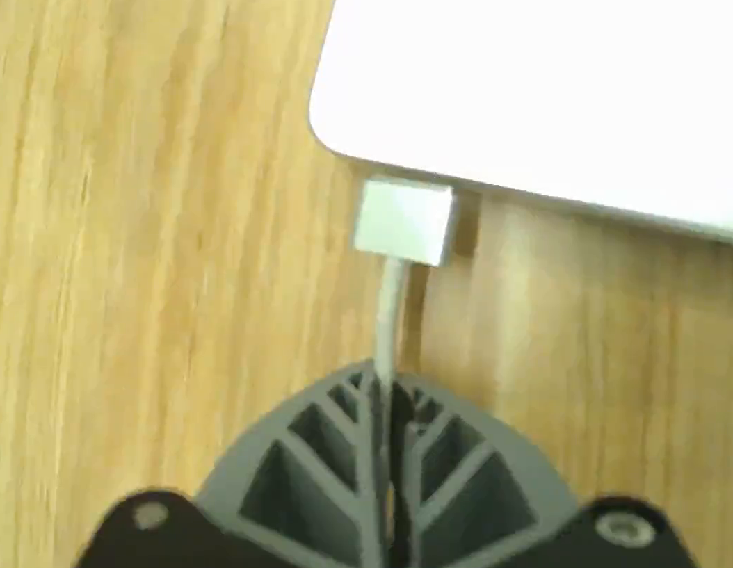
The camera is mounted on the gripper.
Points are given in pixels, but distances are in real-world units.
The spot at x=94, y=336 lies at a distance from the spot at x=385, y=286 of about 0.068 m.
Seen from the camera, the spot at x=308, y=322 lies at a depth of 0.135 m.
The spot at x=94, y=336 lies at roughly 0.149 m from the camera.
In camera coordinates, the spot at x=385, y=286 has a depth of 0.126 m.
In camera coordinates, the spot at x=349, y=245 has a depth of 0.133 m.
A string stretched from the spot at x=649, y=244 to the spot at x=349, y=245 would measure 0.056 m.
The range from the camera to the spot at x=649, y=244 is 0.118 m.
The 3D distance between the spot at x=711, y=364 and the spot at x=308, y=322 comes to 0.075 m.
